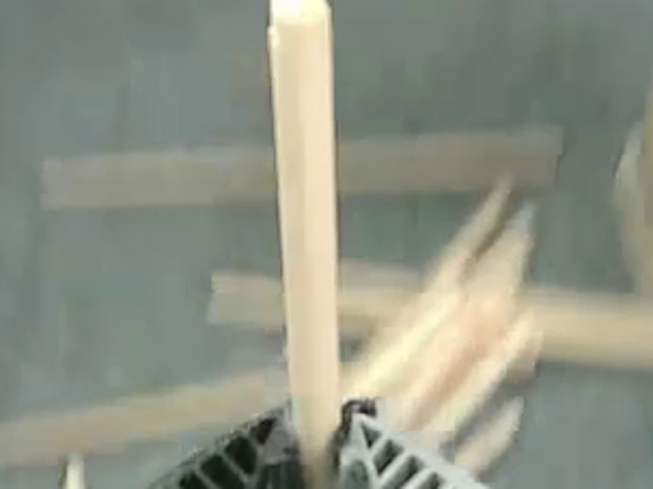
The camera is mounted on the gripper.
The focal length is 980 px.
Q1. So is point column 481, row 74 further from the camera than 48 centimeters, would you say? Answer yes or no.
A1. No.

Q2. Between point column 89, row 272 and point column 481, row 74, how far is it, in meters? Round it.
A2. 0.15

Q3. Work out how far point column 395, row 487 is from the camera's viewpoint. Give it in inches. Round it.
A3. 5

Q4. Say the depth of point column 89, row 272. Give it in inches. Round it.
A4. 13

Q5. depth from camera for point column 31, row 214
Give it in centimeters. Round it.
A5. 34

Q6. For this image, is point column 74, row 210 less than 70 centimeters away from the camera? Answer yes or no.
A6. Yes.

